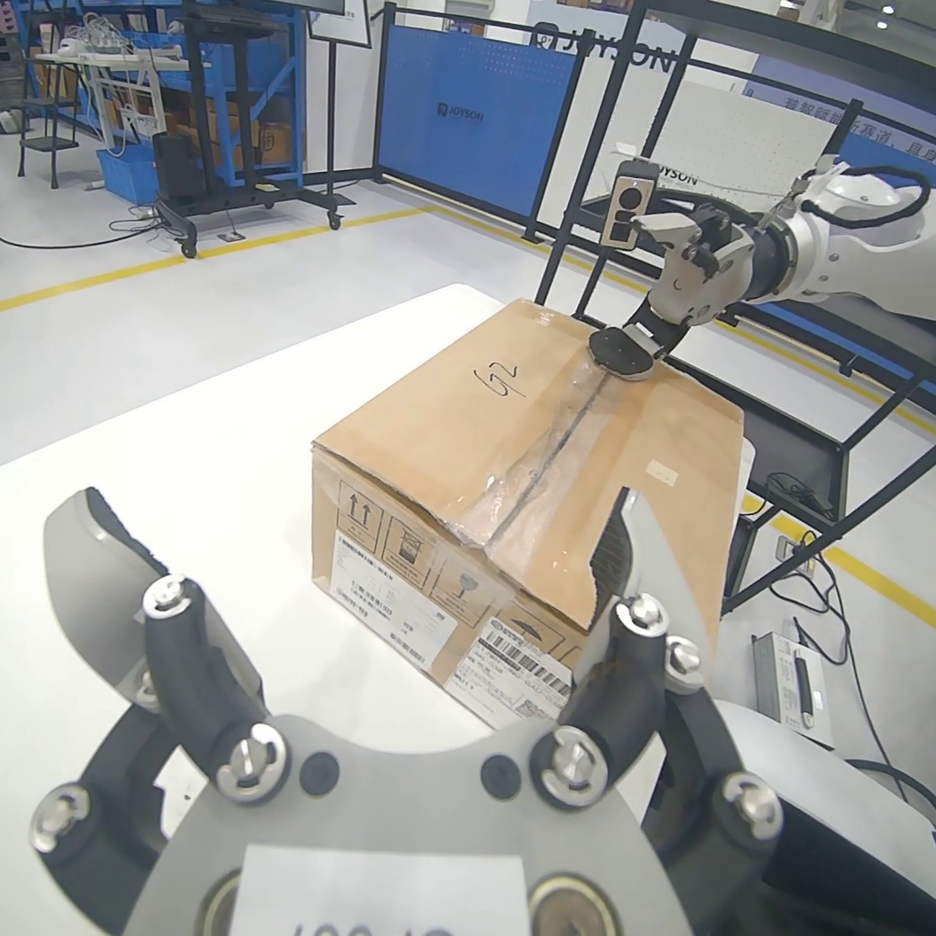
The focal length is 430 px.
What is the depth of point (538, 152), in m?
2.744
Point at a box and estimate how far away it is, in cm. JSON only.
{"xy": [462, 502], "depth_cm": 23.8}
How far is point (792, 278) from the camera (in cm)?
32.1
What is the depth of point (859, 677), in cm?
104.2
